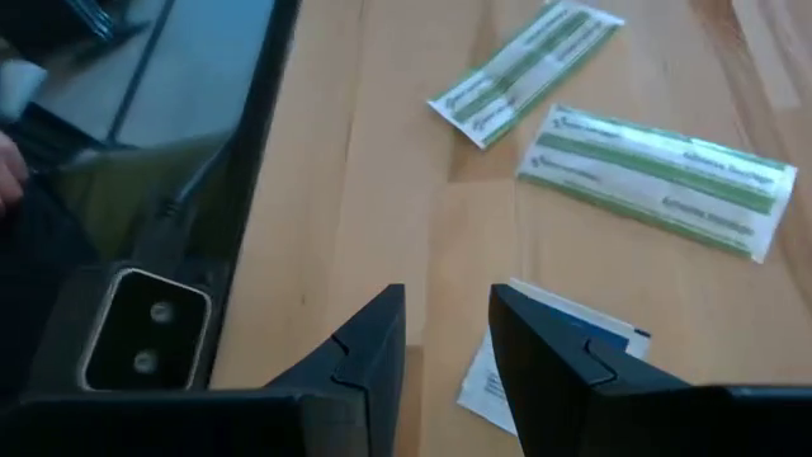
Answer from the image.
**Question:** Quick one: tapping the green strip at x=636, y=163 to move it farther from the small white packet at x=484, y=105. right or left side, as seen in the image?
**Answer:** Left

**Question:** Moving leftward in the image from the small white packet at x=484, y=105, is the gripper heading away from or toward the green strip?
**Answer:** Away from

